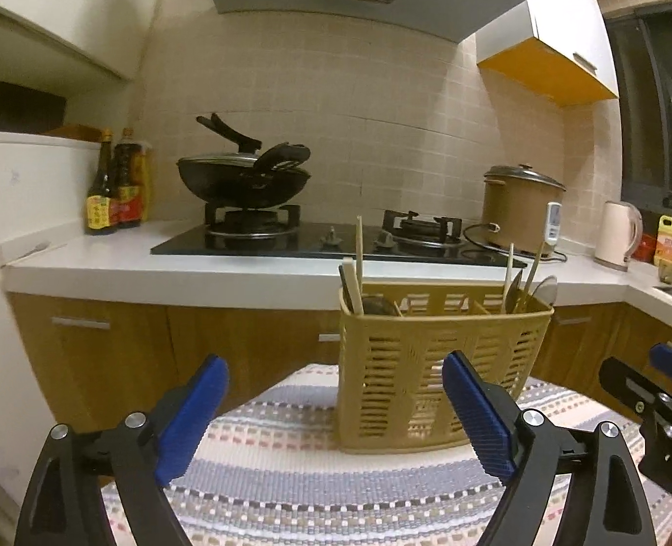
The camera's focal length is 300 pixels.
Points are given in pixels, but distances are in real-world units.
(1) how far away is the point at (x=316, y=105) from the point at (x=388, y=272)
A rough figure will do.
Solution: About 70 cm
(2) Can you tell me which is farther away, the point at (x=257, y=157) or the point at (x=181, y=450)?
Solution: The point at (x=257, y=157)
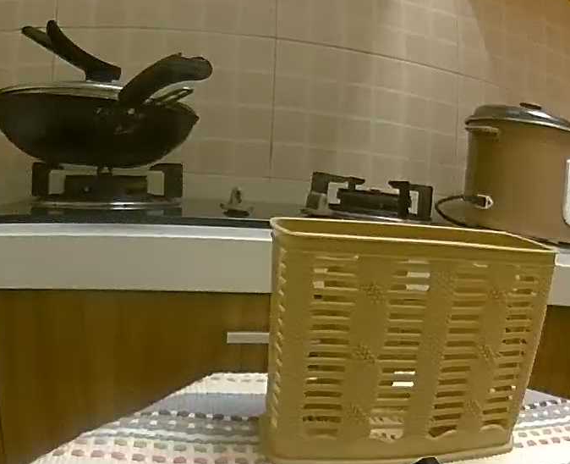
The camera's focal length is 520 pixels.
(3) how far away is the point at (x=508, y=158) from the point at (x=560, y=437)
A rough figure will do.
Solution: About 65 cm
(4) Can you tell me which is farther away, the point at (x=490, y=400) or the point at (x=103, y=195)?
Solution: The point at (x=103, y=195)
